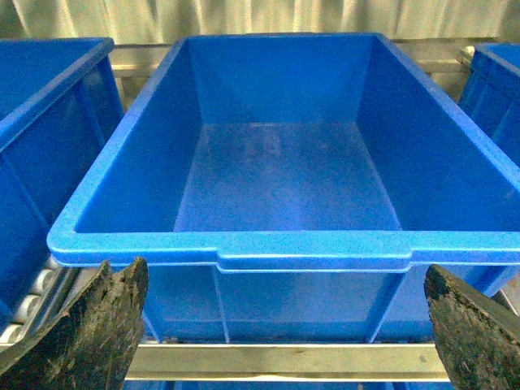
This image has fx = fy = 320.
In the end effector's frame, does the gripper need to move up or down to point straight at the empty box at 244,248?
Down.

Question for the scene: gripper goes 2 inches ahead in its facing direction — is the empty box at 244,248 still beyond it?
Yes.

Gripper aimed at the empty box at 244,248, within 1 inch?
No.

